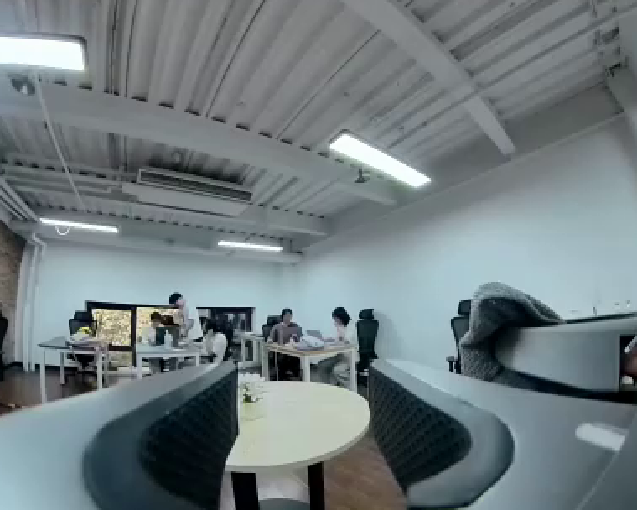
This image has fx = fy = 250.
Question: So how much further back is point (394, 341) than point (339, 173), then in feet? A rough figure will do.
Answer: ~2 ft

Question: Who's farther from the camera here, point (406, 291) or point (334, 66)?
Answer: point (406, 291)

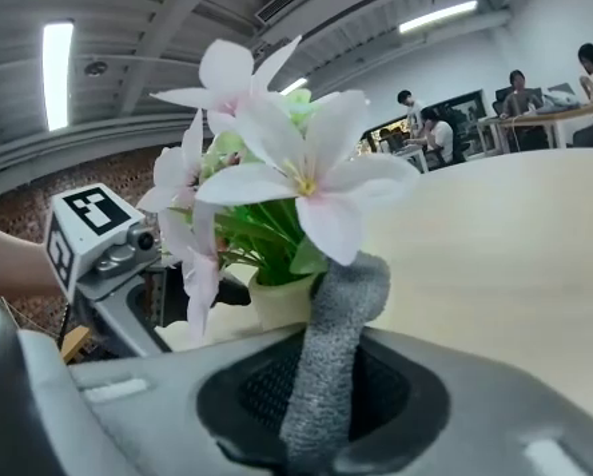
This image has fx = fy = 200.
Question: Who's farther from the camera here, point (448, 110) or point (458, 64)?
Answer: point (458, 64)

